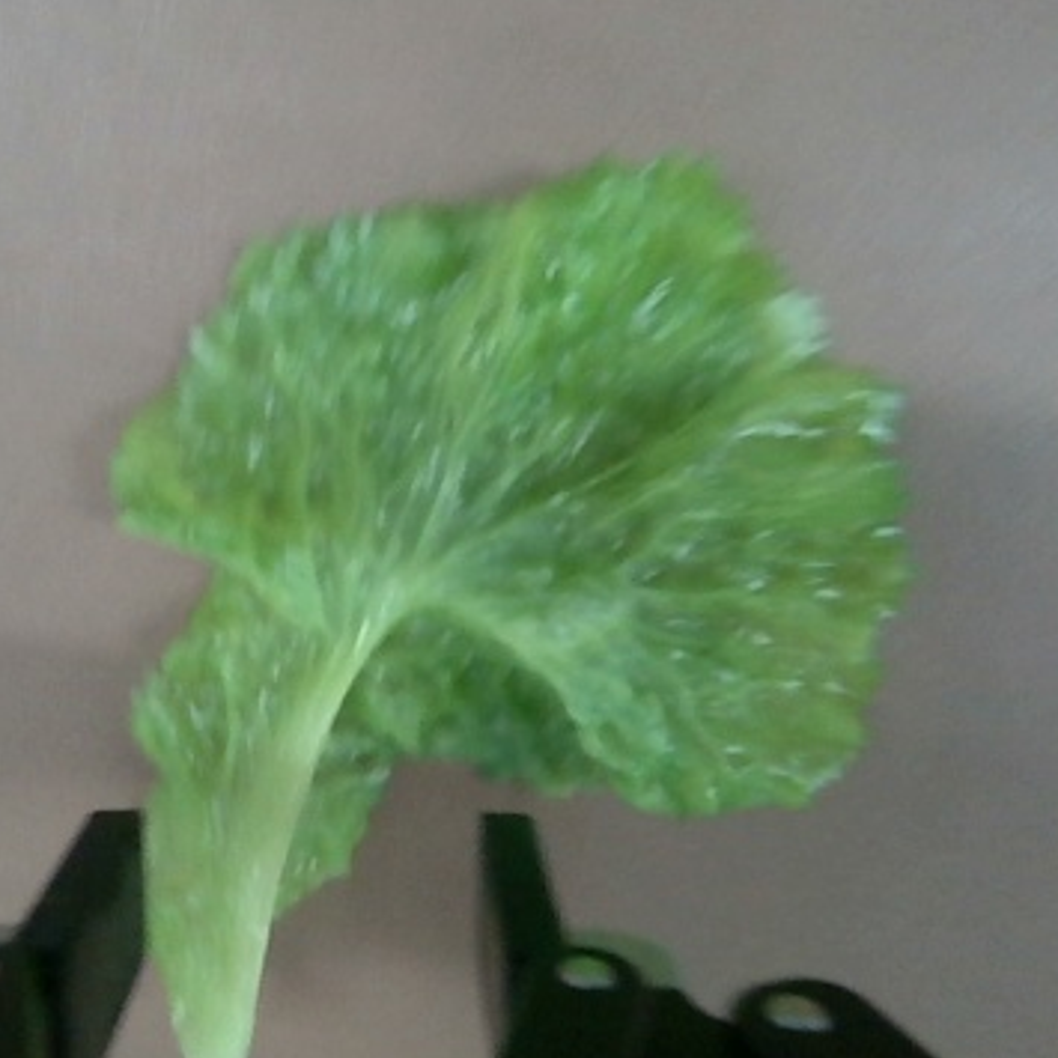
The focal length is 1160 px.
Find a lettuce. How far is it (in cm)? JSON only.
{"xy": [531, 484], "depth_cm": 17.4}
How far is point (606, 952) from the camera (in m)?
0.118
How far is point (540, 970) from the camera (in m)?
0.118
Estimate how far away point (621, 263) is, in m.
0.181
